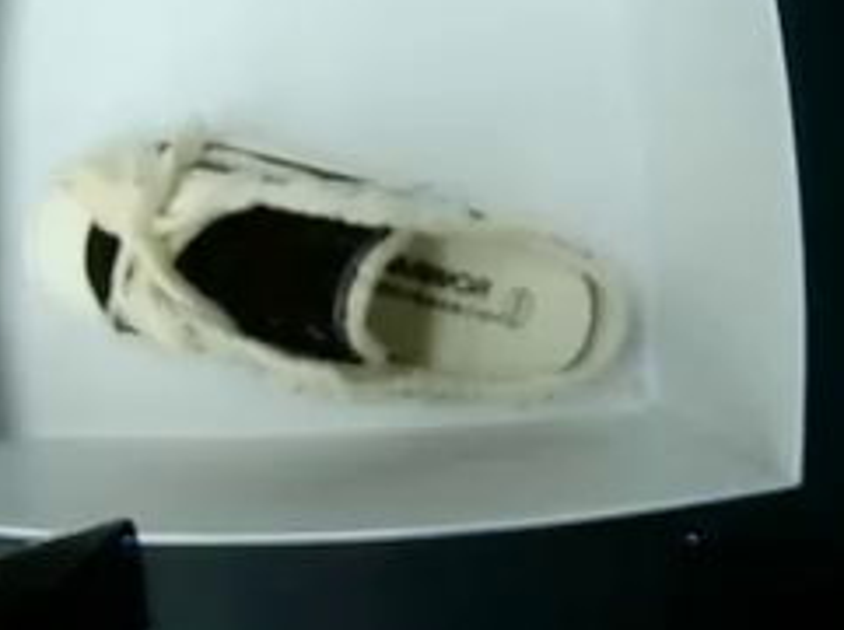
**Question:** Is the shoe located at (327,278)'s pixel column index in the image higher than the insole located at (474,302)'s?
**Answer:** no

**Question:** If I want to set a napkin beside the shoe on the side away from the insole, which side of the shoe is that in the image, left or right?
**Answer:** left

